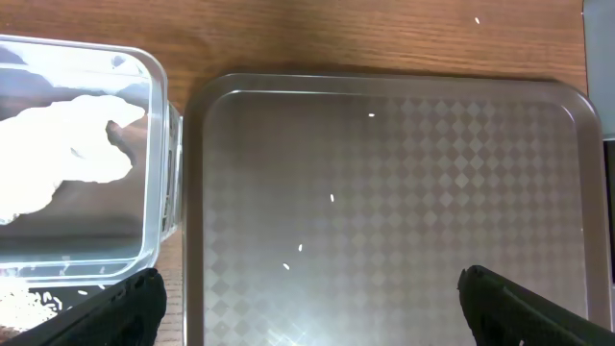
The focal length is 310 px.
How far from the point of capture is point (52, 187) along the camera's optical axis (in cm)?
23.8

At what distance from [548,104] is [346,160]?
23.0 centimetres

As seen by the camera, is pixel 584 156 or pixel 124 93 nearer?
pixel 124 93

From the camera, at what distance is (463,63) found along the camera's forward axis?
1.043 feet

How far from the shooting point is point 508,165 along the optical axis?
316 mm

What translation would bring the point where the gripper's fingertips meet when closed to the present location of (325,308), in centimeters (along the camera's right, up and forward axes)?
(1.5, -8.8, 18.5)

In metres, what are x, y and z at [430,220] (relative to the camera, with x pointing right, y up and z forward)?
(0.115, -0.045, 0.300)

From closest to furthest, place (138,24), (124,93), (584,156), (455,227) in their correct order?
1. (124,93)
2. (138,24)
3. (455,227)
4. (584,156)

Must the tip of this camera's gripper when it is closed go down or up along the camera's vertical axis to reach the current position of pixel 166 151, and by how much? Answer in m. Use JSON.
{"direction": "up", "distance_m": 0.047}

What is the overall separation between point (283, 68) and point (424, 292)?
24.9 cm

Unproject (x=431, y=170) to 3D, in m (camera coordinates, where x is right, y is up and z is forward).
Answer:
(0.119, 0.003, 0.303)

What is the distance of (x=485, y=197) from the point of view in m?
0.310

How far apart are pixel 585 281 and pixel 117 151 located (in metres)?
0.465

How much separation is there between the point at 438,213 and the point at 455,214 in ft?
0.057

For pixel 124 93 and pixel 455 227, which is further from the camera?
pixel 455 227

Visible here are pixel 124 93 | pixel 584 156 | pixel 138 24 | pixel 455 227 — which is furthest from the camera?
pixel 584 156

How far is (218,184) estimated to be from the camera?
0.895 feet

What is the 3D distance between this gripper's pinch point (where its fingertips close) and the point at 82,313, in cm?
5.6

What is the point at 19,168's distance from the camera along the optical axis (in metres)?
0.230

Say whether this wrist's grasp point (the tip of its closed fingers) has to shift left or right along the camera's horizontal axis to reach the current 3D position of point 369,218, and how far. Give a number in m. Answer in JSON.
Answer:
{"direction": "right", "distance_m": 0.056}

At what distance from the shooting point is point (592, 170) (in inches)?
12.82

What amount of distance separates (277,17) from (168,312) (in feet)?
0.919

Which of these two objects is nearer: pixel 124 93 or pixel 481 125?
pixel 124 93

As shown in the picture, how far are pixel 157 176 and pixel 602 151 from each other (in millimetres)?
420

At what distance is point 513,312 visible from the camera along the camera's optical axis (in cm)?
7.0

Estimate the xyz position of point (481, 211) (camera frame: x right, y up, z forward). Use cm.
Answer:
(17.1, -3.8, 30.9)

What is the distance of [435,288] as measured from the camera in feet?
0.976
